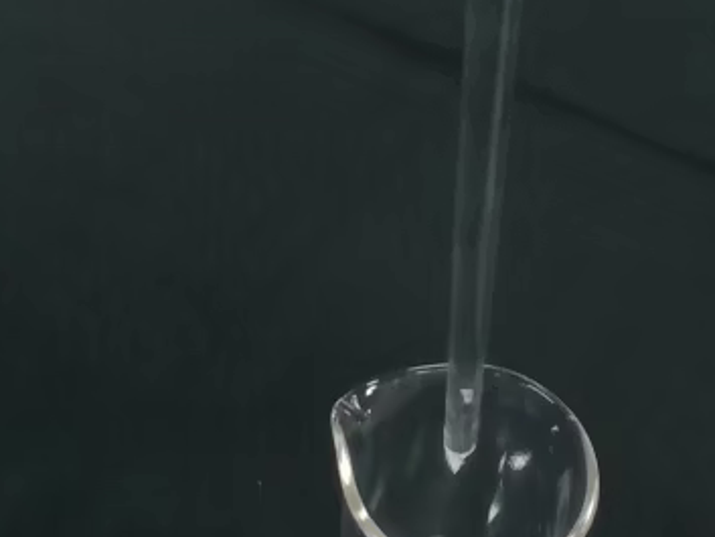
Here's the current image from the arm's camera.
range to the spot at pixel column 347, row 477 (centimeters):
31.5
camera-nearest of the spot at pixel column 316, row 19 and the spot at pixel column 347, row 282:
spot at pixel column 347, row 282
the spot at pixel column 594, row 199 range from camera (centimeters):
53.2
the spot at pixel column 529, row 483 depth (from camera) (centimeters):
34.7
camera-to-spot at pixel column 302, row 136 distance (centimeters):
54.9
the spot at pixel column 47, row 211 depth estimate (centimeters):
50.9
